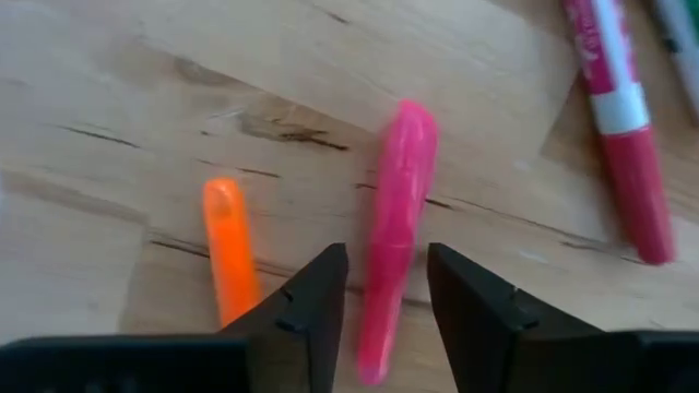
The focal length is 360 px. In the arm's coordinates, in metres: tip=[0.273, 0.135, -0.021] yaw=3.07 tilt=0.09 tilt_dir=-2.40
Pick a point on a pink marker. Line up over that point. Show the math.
Pink marker: pixel (390, 228)
Where the gripper would land: (388, 258)
Gap right in the picture: about -0.001 m
Gap up in the picture: about 0.013 m
Picture right, in the arm's axes = (cos(yaw), sin(yaw)) = (cos(3.07), sin(3.07)) = (-0.997, 0.072)
Picture up, in the arm's axes = (-sin(yaw), cos(yaw)) = (-0.072, -0.997)
Move = gap right * picture right + gap up * picture up = -0.001 * (-0.997, 0.072) + 0.013 * (-0.072, -0.997) = (0.000, -0.013) m
Goal = tip + move = (0.273, 0.135) + (0.000, -0.013) = (0.273, 0.122) m
Length of the move = sqrt(0.000^2 + (-0.013)^2) = 0.013 m
Lined up to begin with (within 0.02 m)? 0.013 < 0.02, so yes
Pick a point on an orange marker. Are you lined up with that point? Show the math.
Orange marker: pixel (228, 250)
Where the gripper would land: (388, 258)
Gap right in the picture: about -0.045 m
Gap up in the picture: about 0.009 m
Picture right, in the arm's axes = (cos(yaw), sin(yaw)) = (cos(3.07), sin(3.07)) = (-0.997, 0.072)
Picture up, in the arm's axes = (-sin(yaw), cos(yaw)) = (-0.072, -0.997)
Move = gap right * picture right + gap up * picture up = -0.045 * (-0.997, 0.072) + 0.009 * (-0.072, -0.997) = (0.044, -0.012) m
Goal = tip + move = (0.273, 0.135) + (0.044, -0.012) = (0.317, 0.123) m
Length of the move = sqrt(0.044^2 + (-0.012)^2) = 0.046 m
Lined up (within 0.02 m)? 0.046 >= 0.02, so no
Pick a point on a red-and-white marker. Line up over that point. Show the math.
Red-and-white marker: pixel (618, 124)
Where the gripper would land: (388, 258)
Gap right in the picture: about 0.063 m
Gap up in the picture: about 0.041 m
Picture right, in the arm's axes = (cos(yaw), sin(yaw)) = (cos(3.07), sin(3.07)) = (-0.997, 0.072)
Picture up, in the arm's axes = (-sin(yaw), cos(yaw)) = (-0.072, -0.997)
Move = gap right * picture right + gap up * picture up = 0.063 * (-0.997, 0.072) + 0.041 * (-0.072, -0.997) = (-0.066, -0.036) m
Goal = tip + move = (0.273, 0.135) + (-0.066, -0.036) = (0.207, 0.099) m
Length of the move = sqrt((-0.066)^2 + (-0.036)^2) = 0.075 m
Lined up to begin with (within 0.02 m)? 0.075 >= 0.02, so no
